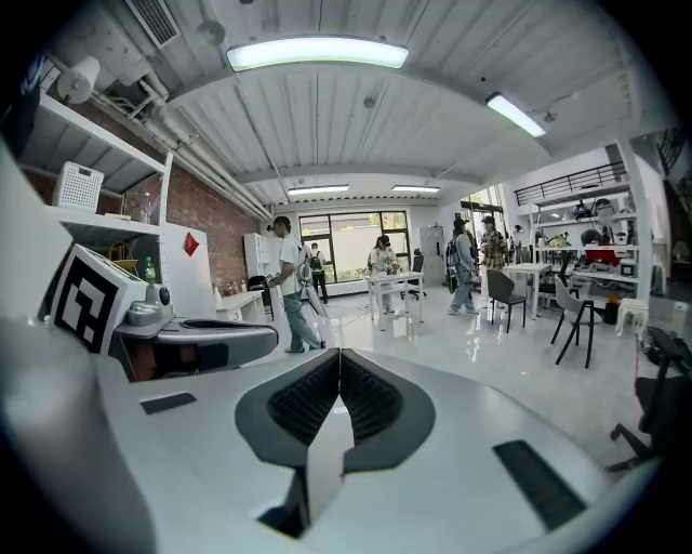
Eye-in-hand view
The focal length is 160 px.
the brick wall at (204, 212) depth value: 6.4 ft.
farther from camera (point (284, 173) vs point (261, 275)): Point (261, 275).
est. distance the brick wall at (204, 212) to point (200, 263): 4.5 ft.
